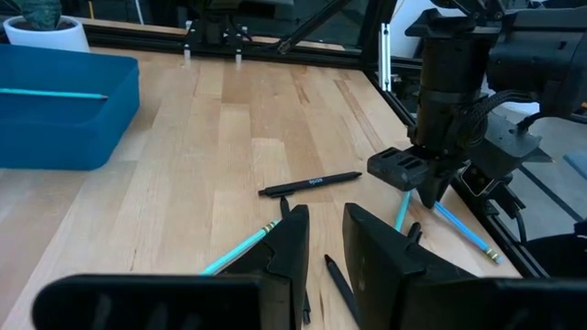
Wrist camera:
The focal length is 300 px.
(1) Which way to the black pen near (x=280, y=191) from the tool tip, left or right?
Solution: Left.
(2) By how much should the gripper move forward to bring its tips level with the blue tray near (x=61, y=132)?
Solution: 196mm.
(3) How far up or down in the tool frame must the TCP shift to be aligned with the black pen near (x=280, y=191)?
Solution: 91mm down.
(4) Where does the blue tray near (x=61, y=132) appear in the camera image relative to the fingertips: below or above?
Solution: Above.
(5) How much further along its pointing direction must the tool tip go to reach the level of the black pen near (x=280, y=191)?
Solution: 225mm.
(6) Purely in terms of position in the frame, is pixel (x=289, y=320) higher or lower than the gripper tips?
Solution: Lower.
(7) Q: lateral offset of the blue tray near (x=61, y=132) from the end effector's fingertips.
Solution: 250mm to the left.
